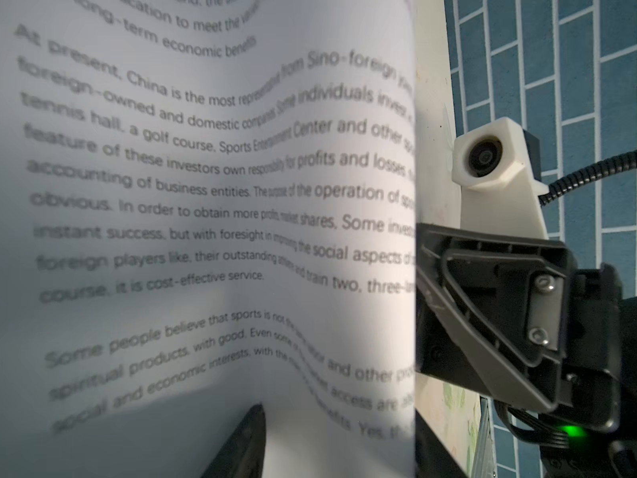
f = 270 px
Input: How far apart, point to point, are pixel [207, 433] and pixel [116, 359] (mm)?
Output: 34 mm
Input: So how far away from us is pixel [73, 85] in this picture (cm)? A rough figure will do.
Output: 7 cm
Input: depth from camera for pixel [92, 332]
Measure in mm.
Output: 64 mm
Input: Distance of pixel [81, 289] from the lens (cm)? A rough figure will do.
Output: 6 cm
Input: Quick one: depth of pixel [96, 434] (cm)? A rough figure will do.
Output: 6 cm
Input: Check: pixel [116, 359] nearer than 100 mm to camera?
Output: yes
